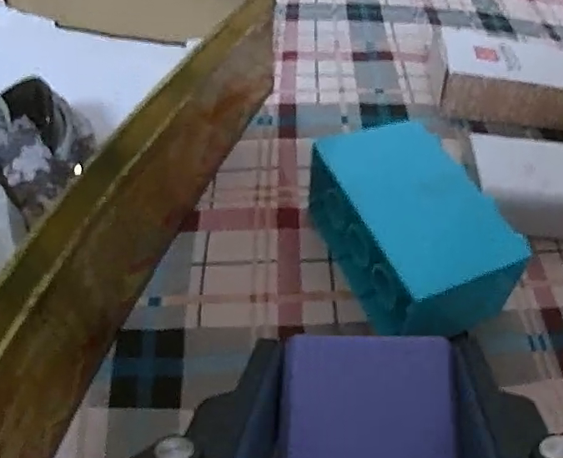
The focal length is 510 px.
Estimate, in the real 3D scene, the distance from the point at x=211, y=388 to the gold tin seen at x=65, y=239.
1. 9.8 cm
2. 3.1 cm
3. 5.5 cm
3.
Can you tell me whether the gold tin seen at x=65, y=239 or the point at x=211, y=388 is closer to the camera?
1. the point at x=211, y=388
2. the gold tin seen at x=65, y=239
2.
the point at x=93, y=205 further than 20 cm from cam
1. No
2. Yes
1.
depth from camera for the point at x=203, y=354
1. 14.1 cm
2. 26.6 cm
1.
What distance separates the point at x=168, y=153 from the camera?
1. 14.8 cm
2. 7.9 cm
1.
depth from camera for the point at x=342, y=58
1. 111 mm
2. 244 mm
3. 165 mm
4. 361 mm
2.
